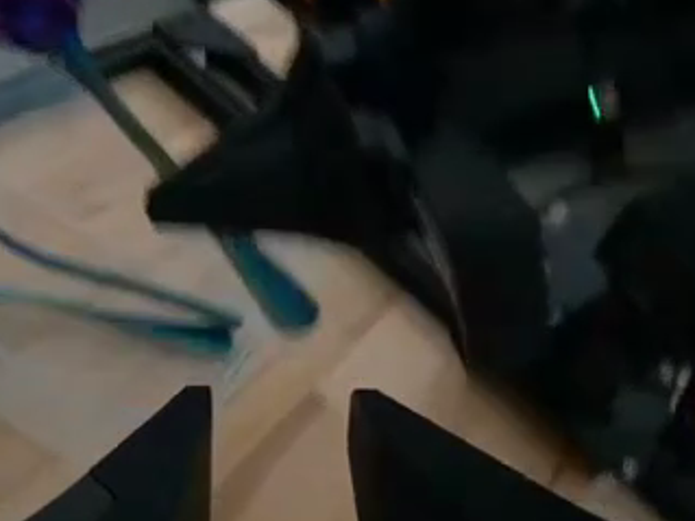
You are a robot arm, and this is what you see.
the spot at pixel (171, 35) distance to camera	0.510 metres.
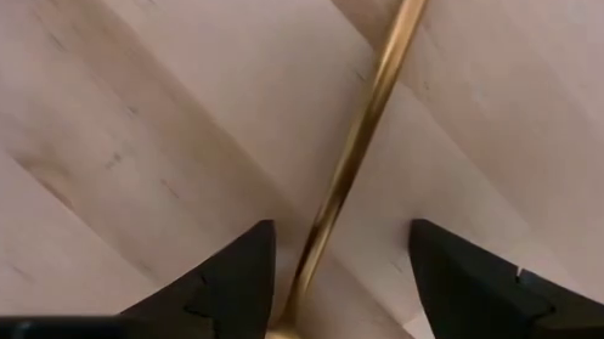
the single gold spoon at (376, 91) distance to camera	0.095 metres.
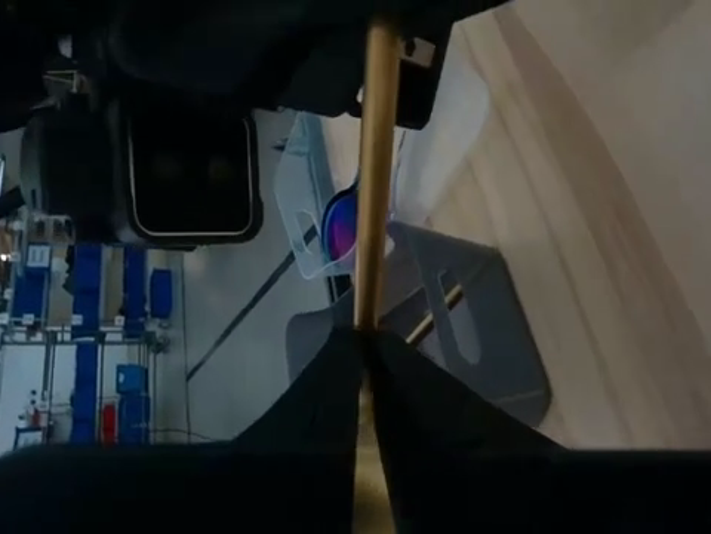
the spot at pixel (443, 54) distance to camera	0.189 metres.
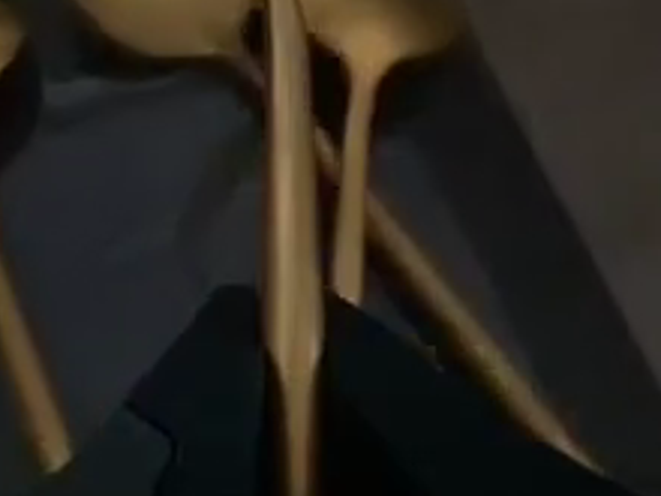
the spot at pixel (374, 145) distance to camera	0.173 metres.
